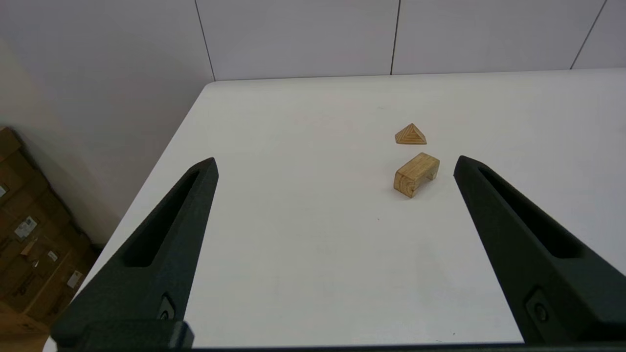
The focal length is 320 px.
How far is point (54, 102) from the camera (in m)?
0.756
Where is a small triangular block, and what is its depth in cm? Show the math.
Pixel: (409, 136)
Edges: (396, 133), (422, 133)
Size in pixels = 422 - 396 = 26 px
Physical size: about 4.1 cm
Distance from the camera = focal length * physical size / size in pixels = 320 * 4.1 / 26 = 50.5 cm
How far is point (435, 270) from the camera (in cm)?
32.6
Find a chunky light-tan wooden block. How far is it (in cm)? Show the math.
Pixel: (420, 169)
Edges: (397, 189), (434, 157)
Size in pixels = sqrt((434 - 397)^2 + (189 - 157)^2) = 49 px
Physical size: about 6.6 cm
Distance from the camera = focal length * physical size / size in pixels = 320 * 6.6 / 49 = 43.1 cm
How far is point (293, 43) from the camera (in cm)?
66.1
